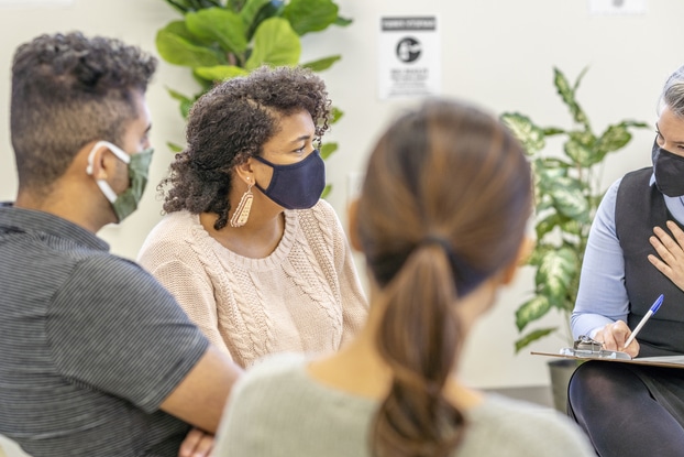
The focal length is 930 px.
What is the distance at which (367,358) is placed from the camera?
3.38 feet

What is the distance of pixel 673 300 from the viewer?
7.48ft

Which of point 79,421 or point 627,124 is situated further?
point 627,124

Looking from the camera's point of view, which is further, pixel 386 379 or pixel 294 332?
pixel 294 332

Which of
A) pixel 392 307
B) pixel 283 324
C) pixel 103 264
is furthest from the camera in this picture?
pixel 283 324

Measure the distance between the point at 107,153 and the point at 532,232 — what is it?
2.72 meters

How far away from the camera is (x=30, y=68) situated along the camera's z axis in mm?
1444

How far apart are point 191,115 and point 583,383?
3.81 ft

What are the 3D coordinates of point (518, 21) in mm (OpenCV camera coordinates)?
(765, -896, 4038)

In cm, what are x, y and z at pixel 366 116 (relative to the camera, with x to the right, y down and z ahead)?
(11, -48, 402)

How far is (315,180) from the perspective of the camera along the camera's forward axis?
226 centimetres

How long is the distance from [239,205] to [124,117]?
2.52 ft

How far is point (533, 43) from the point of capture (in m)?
4.06

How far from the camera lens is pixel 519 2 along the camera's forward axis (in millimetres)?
4030

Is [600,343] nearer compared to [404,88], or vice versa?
[600,343]

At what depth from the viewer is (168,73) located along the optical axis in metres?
3.88

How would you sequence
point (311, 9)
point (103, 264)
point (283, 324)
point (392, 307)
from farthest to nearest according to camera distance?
1. point (311, 9)
2. point (283, 324)
3. point (103, 264)
4. point (392, 307)

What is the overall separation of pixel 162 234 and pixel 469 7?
2.32 metres

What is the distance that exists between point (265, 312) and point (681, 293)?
1010mm

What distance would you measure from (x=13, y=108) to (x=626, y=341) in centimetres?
150

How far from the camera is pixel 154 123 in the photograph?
154 inches

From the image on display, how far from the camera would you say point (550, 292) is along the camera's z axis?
11.7 ft

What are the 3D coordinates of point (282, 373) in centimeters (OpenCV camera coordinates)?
(-7, 16, 105)
